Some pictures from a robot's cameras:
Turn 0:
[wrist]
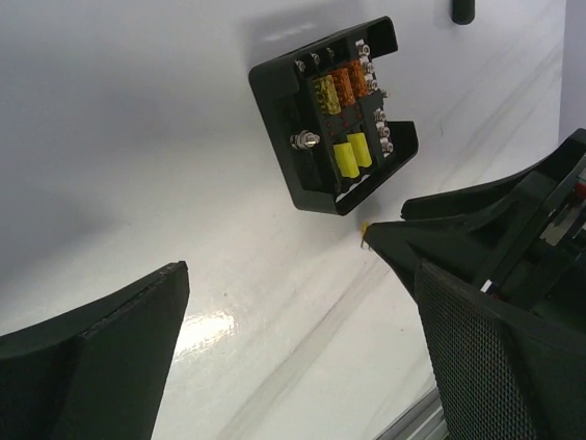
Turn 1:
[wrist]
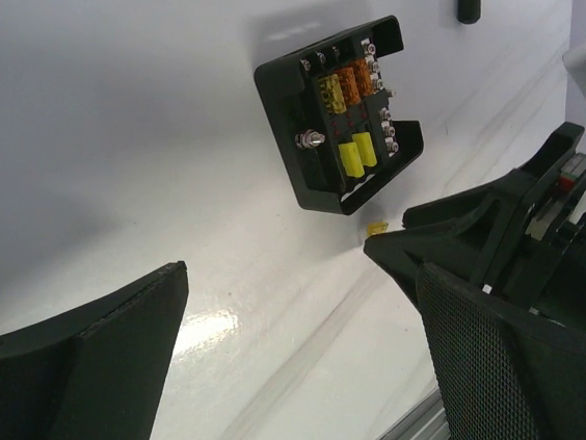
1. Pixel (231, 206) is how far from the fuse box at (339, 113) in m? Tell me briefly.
It comes to 0.073 meters.
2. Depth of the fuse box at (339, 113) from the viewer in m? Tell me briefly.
About 0.206 meters.
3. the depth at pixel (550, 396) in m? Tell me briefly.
About 0.071 meters from the camera.
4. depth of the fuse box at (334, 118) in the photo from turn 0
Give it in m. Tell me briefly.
The fuse box at (334, 118) in the photo from turn 0 sits about 0.215 meters away.
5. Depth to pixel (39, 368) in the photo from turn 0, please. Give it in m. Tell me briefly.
Roughly 0.067 meters from the viewpoint.
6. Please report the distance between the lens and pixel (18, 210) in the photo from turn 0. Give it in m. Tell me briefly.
Pixel (18, 210) in the photo from turn 0 sits about 0.148 meters away.
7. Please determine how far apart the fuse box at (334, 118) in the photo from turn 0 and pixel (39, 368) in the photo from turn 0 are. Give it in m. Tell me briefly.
Approximately 0.179 meters.
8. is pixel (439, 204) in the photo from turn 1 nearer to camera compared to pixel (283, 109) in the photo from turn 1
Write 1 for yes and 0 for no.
0
